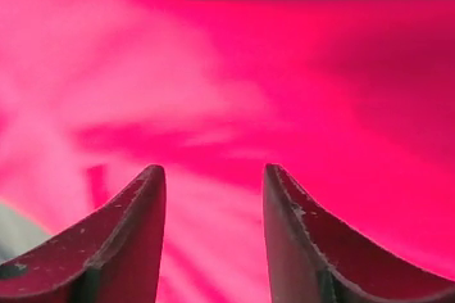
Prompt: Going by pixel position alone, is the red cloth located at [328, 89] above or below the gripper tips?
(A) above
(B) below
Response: (A) above

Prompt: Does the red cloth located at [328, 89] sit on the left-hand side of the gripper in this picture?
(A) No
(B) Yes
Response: (A) No

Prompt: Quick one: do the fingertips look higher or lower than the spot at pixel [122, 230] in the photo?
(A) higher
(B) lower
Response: (A) higher

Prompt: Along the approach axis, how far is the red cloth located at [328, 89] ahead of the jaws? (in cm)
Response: 2.2 centimeters.

